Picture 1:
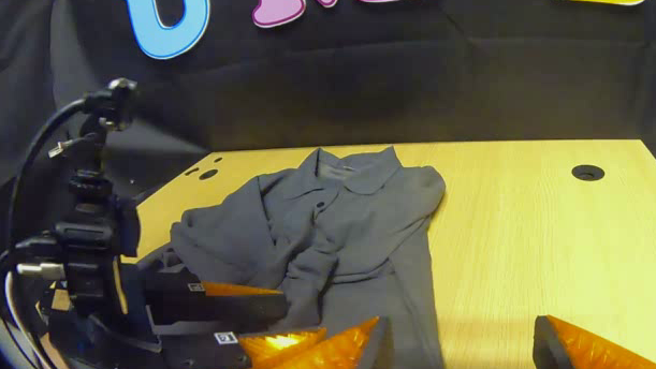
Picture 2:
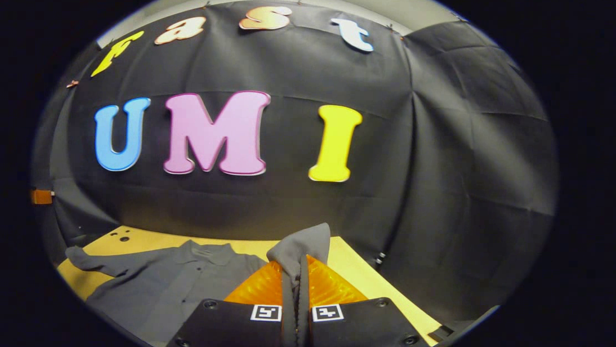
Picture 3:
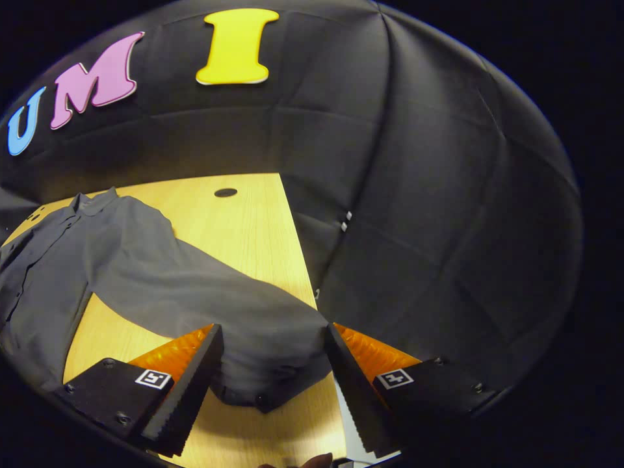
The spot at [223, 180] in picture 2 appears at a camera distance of 0.548 metres.
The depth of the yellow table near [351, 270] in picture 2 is 0.494 metres.
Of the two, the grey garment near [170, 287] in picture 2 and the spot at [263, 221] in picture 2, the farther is the spot at [263, 221] in picture 2.
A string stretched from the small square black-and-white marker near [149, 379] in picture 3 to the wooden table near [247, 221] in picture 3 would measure 0.345 metres.
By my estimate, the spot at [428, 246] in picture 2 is 0.569 metres from the camera.
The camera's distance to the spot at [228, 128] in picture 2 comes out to 0.501 metres.
